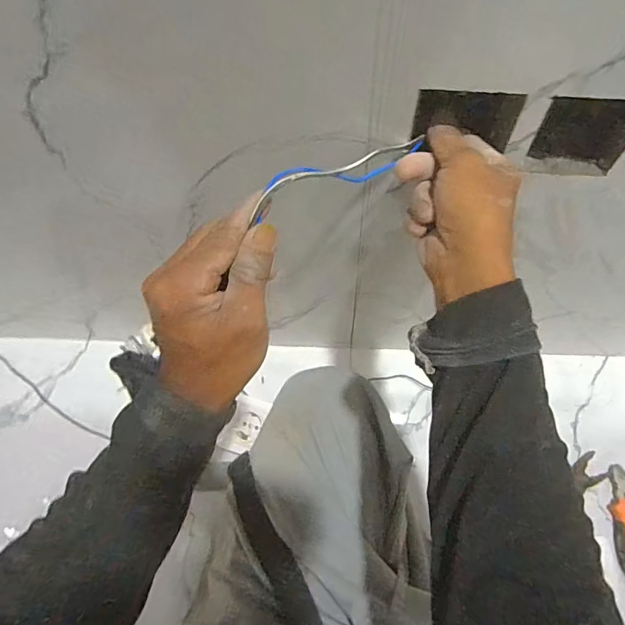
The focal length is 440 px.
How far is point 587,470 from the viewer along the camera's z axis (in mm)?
642

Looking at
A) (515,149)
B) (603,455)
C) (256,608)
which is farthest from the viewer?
(603,455)

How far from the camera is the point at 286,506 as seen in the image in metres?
0.52

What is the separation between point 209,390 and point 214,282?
67 mm

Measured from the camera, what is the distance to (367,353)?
0.73 m

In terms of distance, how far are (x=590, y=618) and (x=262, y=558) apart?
34.4 centimetres

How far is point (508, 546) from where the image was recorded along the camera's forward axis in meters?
0.26

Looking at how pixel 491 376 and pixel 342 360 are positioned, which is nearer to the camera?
pixel 491 376

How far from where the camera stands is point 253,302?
271 mm

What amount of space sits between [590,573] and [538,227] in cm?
75.2

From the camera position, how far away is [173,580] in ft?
2.07

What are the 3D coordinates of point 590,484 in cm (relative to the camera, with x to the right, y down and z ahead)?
(42.3, 26.0, 63.4)

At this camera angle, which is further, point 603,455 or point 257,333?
point 603,455

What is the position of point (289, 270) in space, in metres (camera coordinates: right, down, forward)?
(-0.024, -0.050, 0.507)

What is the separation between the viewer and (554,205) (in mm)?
849

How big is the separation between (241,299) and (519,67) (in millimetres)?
224

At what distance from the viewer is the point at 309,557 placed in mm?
489

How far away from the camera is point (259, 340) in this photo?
280 millimetres

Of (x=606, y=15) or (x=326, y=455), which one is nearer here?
(x=606, y=15)

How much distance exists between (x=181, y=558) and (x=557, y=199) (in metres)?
0.91

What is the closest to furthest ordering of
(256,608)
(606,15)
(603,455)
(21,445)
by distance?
(606,15) → (256,608) → (603,455) → (21,445)

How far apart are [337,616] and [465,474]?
287mm

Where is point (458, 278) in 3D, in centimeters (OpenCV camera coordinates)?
(9.7, -2.3, 27.9)
